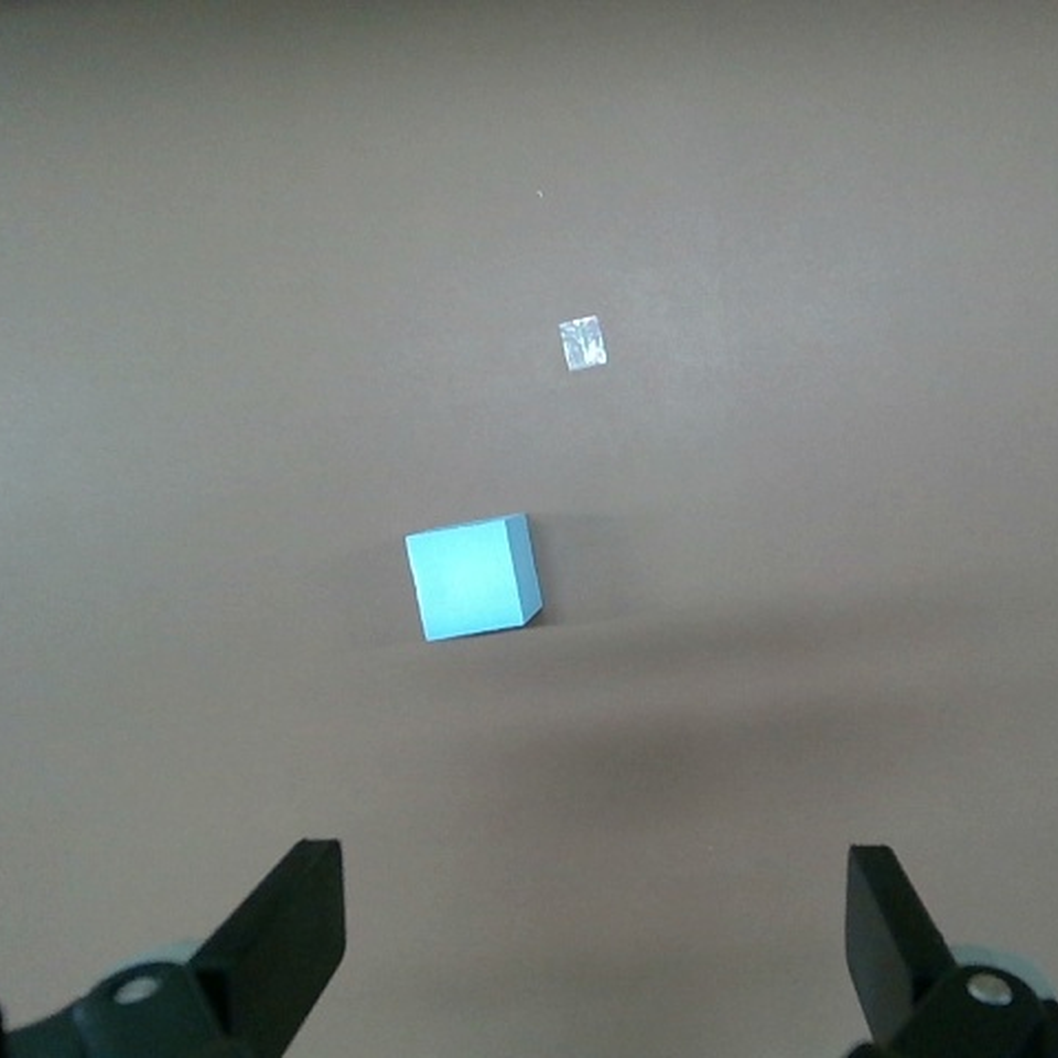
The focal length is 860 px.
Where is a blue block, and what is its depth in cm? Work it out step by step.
Pixel: (472, 571)
Endpoints: (465, 525), (485, 632)
Size in the image = √((485 − 465)² + (632 − 525)²) = 109 px
Real size ≈ 6.1 cm
Depth = focal length × real size ÷ size in the image = 860 × 6.1 ÷ 109 = 48.1 cm
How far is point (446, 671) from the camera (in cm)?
55.4
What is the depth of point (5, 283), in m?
0.536
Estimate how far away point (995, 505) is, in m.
0.524
